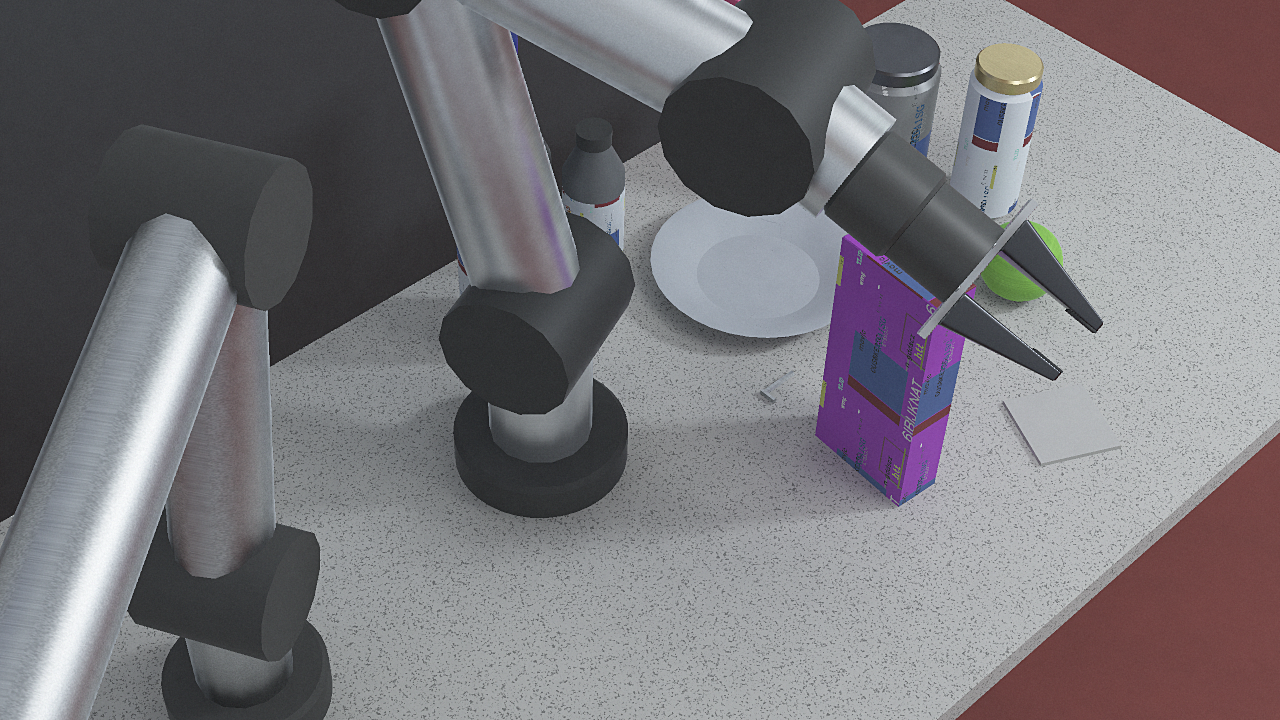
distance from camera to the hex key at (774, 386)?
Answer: about 1.50 m
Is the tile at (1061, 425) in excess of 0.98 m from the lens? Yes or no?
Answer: yes
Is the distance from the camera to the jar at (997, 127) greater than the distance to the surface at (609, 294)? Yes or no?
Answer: yes
